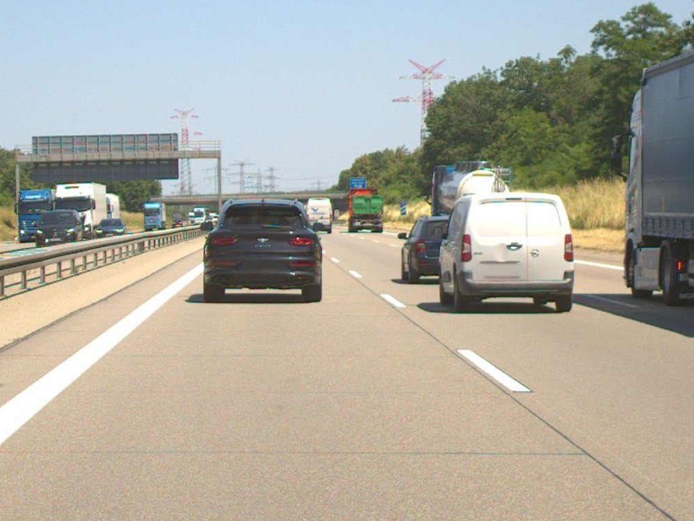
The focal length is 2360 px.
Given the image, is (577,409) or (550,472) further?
(577,409)

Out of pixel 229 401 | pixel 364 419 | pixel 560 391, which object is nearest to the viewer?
pixel 364 419

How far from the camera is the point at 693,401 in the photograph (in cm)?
1917

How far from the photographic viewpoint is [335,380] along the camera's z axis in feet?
69.9

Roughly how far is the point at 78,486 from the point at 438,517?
2297 millimetres

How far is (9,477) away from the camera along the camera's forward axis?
1350 centimetres

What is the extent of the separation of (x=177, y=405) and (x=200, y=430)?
225 centimetres

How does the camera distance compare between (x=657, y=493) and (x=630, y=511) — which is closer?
(x=630, y=511)

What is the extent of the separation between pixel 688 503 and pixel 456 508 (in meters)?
1.33

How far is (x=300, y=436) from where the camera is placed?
52.7 feet

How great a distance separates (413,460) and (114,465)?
1.87 metres

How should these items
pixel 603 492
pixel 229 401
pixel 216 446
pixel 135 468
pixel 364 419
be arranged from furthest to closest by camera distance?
1. pixel 229 401
2. pixel 364 419
3. pixel 216 446
4. pixel 135 468
5. pixel 603 492

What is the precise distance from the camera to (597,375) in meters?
22.4

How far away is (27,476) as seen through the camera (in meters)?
13.5

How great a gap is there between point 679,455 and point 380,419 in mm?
3080

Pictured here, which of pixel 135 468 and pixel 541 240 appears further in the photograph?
pixel 541 240

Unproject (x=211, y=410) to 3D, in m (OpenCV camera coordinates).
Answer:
(-1.04, 1.14, 18.13)

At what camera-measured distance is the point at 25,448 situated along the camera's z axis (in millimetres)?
15121

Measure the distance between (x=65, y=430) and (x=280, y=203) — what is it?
21.3 m

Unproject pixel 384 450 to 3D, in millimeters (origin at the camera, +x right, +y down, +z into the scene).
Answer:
(244, 1216, 15237)

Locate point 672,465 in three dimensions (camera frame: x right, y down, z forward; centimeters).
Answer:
(201, 125, 1464)

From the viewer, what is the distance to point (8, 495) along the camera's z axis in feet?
41.4

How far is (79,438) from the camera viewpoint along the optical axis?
15.8 m
